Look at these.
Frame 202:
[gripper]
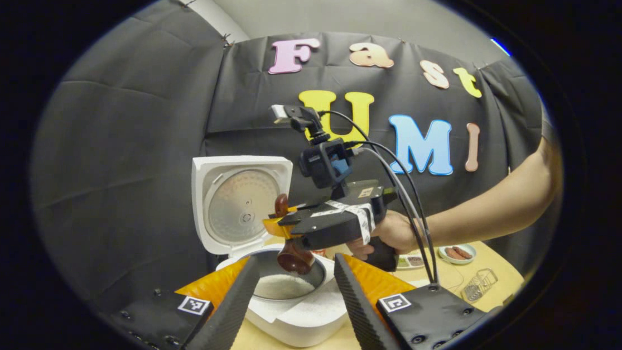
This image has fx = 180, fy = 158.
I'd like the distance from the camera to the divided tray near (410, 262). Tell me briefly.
0.555m from the camera.

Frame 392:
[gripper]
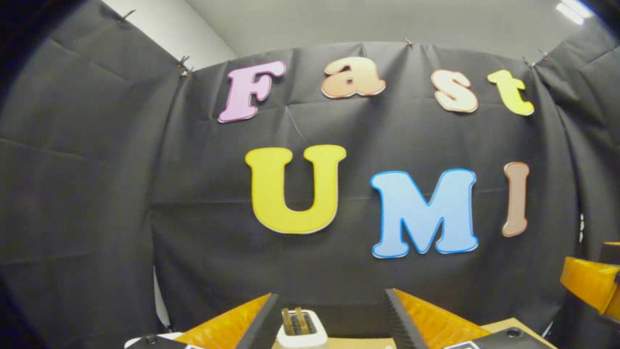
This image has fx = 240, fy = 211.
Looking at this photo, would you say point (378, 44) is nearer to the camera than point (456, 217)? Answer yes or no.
no

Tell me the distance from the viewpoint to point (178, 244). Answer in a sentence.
Point (178, 244) sits about 0.676m away.

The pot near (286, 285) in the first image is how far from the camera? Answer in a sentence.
I'd estimate 0.404m.

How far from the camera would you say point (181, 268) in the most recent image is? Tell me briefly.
Depth: 0.658m.

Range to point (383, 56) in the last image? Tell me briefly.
0.714m or so.

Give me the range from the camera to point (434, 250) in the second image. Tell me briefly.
Close to 0.544m.

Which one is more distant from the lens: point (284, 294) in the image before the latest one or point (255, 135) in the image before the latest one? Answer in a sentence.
It's point (255, 135) in the image before the latest one.

